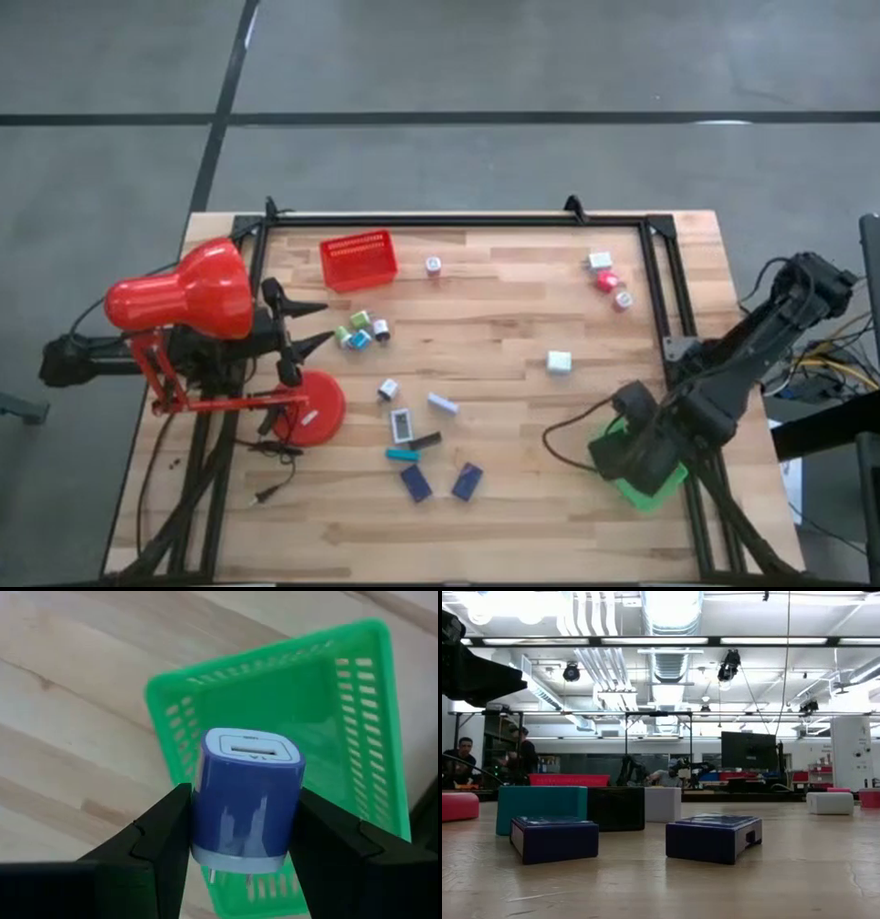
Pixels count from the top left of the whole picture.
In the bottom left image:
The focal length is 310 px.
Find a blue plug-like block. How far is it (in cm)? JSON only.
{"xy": [246, 801], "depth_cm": 8.1}
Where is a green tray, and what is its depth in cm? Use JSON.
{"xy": [358, 720], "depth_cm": 18.9}
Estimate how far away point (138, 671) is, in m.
0.205
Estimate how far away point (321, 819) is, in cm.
7.5
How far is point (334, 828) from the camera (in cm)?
7.0
